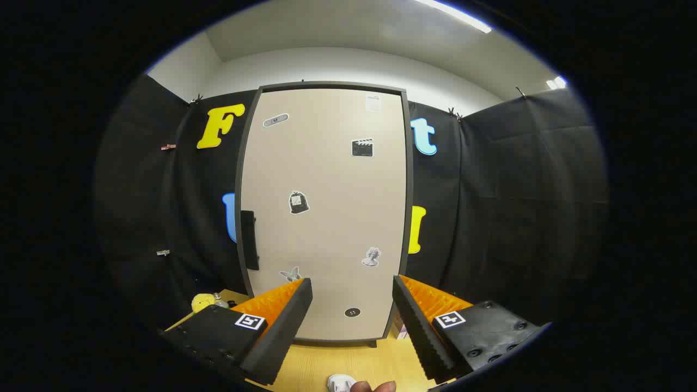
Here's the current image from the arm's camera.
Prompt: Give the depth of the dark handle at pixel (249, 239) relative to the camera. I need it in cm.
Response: 31.7 centimetres

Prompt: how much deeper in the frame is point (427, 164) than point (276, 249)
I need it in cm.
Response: 52.9 centimetres

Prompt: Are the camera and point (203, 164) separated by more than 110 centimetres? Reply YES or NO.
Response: NO

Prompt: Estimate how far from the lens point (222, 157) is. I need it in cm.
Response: 68.0 centimetres

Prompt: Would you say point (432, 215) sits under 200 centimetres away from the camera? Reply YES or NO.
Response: YES

